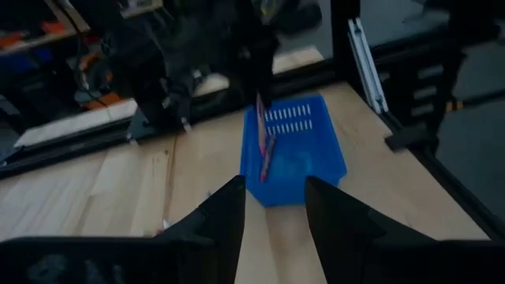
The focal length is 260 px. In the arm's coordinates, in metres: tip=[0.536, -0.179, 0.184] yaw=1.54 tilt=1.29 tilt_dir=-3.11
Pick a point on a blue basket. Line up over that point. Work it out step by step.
Blue basket: at (308, 154)
Spot straight below the gripper: below the image
Gap right in the image ~ 0.030 m
Gap up in the image ~ 0.206 m
Image right, in the arm's axes = (cos(yaw), sin(yaw)) = (cos(1.54), sin(1.54)) = (0.031, 1.000)
Image up, in the arm's axes = (-sin(yaw), cos(yaw)) = (-1.000, 0.031)
Move = gap right * image right + gap up * image up = 0.030 * (0.031, 1.000) + 0.206 * (-1.000, 0.031) = (-0.205, 0.036) m
New position = tip + move = (0.536, -0.179) + (-0.205, 0.036) = (0.331, -0.143) m
Distance to move = sqrt((-0.205)**2 + 0.036**2) = 0.208 m
Already lined up (within 0.02 m)? 0.208 >= 0.02, so no
